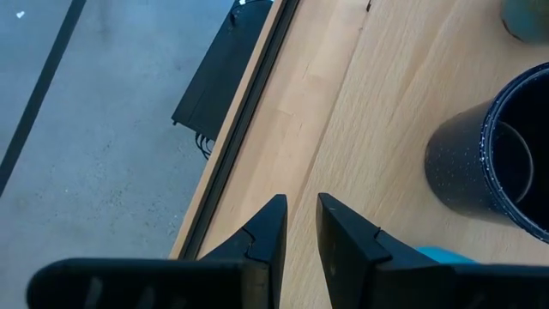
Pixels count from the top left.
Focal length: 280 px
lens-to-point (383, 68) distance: 0.8 ft
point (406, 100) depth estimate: 0.8 ft
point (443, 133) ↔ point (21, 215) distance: 5.4 ft
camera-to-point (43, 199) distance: 4.0 ft
